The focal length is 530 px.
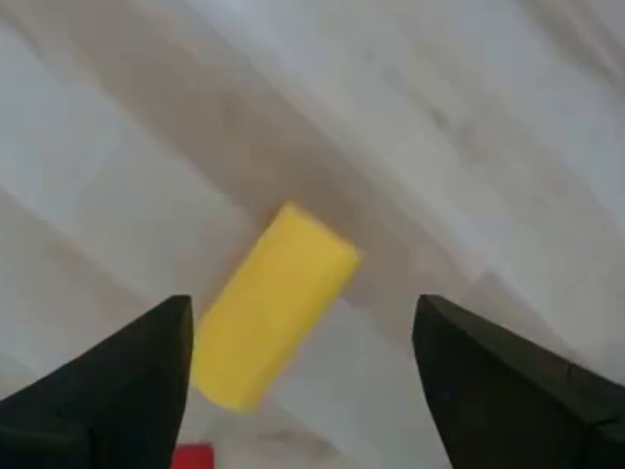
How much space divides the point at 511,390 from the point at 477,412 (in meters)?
0.01

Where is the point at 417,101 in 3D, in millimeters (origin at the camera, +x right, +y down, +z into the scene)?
(34, -44, 180)

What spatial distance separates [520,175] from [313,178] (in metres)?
0.07

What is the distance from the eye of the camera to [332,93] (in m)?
0.17

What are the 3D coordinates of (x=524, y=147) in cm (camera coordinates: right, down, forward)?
(7.4, -3.1, 19.3)

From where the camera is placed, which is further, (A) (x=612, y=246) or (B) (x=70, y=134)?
(A) (x=612, y=246)

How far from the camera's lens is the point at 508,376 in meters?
0.08

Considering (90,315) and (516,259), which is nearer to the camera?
(90,315)

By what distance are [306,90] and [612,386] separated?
125mm

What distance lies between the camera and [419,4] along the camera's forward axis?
17.3cm

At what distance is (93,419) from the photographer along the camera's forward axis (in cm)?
5.8

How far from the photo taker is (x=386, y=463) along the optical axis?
21.2 cm

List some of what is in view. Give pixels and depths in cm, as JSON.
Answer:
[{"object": "yellow block", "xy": [272, 306], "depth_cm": 15.7}]

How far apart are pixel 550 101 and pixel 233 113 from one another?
0.11 meters

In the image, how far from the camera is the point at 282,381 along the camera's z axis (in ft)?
0.63

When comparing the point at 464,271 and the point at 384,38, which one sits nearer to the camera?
the point at 384,38

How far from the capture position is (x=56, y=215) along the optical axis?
0.16 metres

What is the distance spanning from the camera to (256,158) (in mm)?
172
